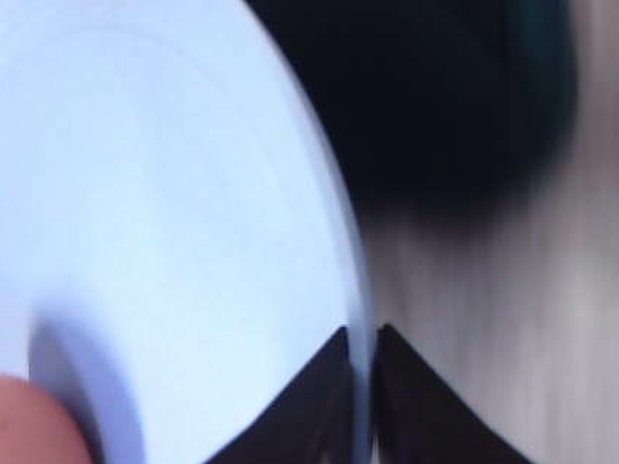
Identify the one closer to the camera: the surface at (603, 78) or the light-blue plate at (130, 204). surface at (603, 78)
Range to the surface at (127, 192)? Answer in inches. 6.5
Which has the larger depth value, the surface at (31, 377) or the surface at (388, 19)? surface at (31, 377)
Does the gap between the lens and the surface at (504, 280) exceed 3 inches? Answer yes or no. yes
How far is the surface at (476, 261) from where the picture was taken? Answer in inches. 6.2
